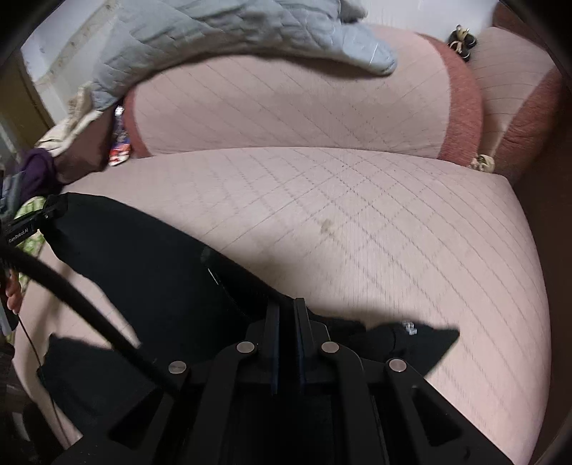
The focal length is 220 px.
**If I'm looking through this camera, how far away is the spot at pixel 204,96?**
The distance from the camera to the spot at pixel 204,96 is 30.4 centimeters.

**Is the spot at pixel 407,307 or the spot at pixel 372,343 the nearer one?**
In the depth comparison of the spot at pixel 407,307 and the spot at pixel 372,343, the closer one is the spot at pixel 372,343.

**depth from camera for the spot at pixel 142,90**
From the viewpoint of this photo, the spot at pixel 142,90 is 31.4 centimeters away.

**Depth to the spot at pixel 215,293, please.**
The spot at pixel 215,293 sits 16.3 centimeters from the camera.

**Guess how far the spot at pixel 392,246 is from the lens.**
The spot at pixel 392,246 lies at roughly 22.1 centimeters from the camera.

**Is distance camera to the spot at pixel 469,233 smaller than 39 centimeters?**
Yes.

